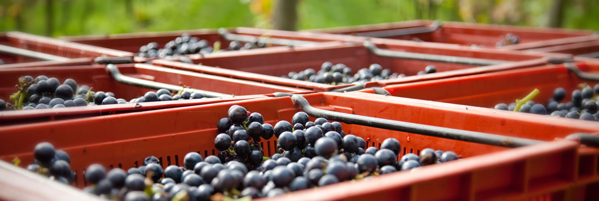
In this image, the depth of the curved metal rod near (415, 127) is roughly 70.6 centimetres.
Measured from the camera, the red plastic crate near (353, 61) is 116.4 centimetres away.
The distance from the camera to the spot at pixel (326, 165) comes out to 64.7 centimetres.
The distance from the camera to the pile of grapes near (345, 73) is 103.3 centimetres.
The image puts the spot at pixel (51, 87) at a depth of 84.2 centimetres.
